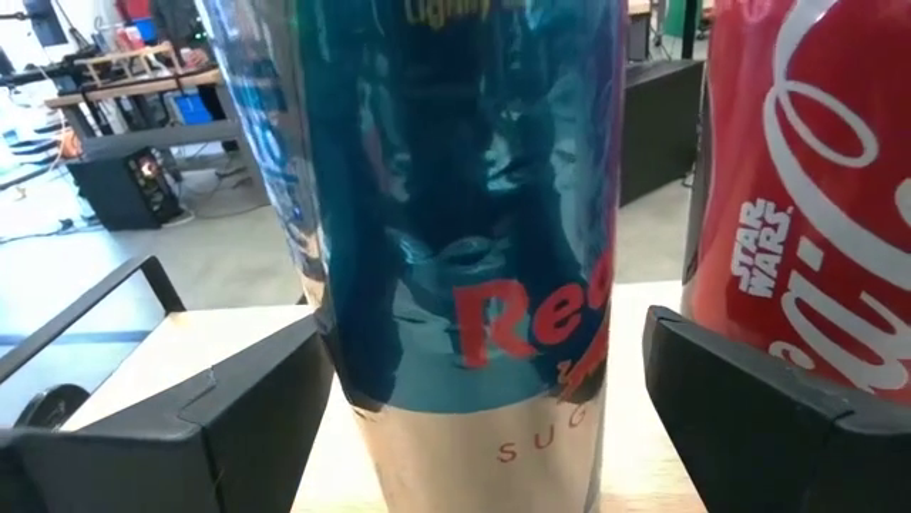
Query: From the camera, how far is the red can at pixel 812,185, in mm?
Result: 76 mm
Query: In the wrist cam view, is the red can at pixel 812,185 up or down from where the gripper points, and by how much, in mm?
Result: Up by 40 mm
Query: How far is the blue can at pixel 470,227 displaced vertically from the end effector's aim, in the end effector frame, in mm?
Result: Up by 38 mm
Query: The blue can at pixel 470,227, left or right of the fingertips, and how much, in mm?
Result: Left by 8 mm
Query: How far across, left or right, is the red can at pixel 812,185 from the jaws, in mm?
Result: Right by 50 mm
